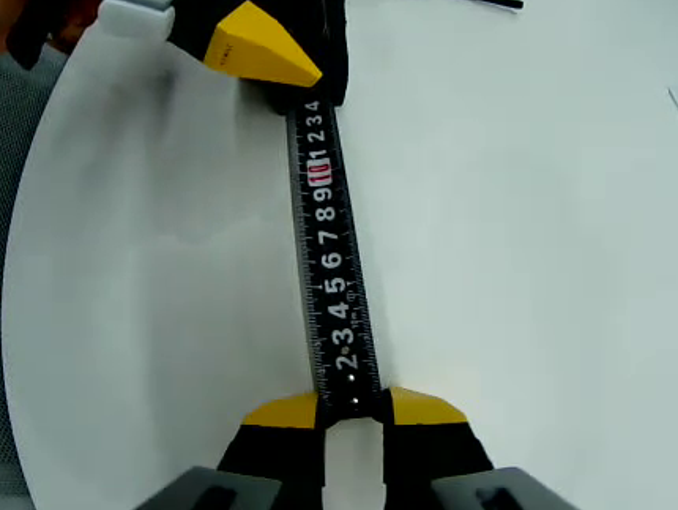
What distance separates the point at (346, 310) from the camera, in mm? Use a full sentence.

The point at (346, 310) lies at roughly 126 mm from the camera.

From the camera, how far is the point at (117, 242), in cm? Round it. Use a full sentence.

The depth of the point at (117, 242) is 16 cm.

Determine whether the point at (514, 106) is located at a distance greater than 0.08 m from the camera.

Yes

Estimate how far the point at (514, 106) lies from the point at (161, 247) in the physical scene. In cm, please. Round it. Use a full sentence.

The direct distance between the point at (161, 247) and the point at (514, 106) works out to 21 cm.

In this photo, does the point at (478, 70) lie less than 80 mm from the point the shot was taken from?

No

